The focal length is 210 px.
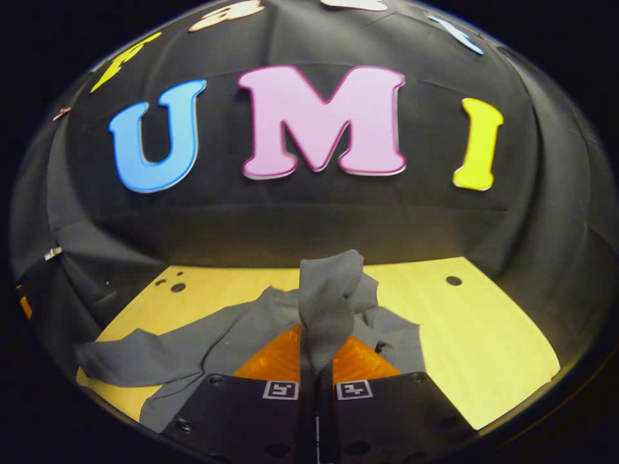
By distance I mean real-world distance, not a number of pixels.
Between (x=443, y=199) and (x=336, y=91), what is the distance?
0.40m

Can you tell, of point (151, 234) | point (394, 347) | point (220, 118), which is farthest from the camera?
point (151, 234)

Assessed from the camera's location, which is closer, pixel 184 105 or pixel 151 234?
pixel 184 105

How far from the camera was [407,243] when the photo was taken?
21.93 inches

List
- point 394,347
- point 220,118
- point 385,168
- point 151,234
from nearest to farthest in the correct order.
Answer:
point 394,347 → point 220,118 → point 385,168 → point 151,234

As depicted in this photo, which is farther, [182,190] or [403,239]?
[403,239]

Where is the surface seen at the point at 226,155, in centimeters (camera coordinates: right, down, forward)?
(-17.8, -18.8, 39.2)

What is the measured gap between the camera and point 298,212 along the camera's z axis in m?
0.49

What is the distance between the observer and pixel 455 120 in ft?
1.09

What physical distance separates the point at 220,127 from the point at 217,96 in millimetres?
86

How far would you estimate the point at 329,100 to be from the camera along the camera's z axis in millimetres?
335

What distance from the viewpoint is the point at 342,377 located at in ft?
0.24

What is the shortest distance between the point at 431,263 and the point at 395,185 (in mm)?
339

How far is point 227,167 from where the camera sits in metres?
0.41

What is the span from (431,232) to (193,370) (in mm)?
704

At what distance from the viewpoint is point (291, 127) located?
0.37m

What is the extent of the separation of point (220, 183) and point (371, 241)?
0.42 meters

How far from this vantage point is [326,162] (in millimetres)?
413

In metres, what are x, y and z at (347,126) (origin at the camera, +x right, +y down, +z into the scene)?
(0.078, -0.245, 0.367)

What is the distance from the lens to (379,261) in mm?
603

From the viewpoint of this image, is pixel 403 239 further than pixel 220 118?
Yes

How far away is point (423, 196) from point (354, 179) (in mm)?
194

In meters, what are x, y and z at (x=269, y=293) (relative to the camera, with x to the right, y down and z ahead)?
(-0.096, 0.168, 0.471)
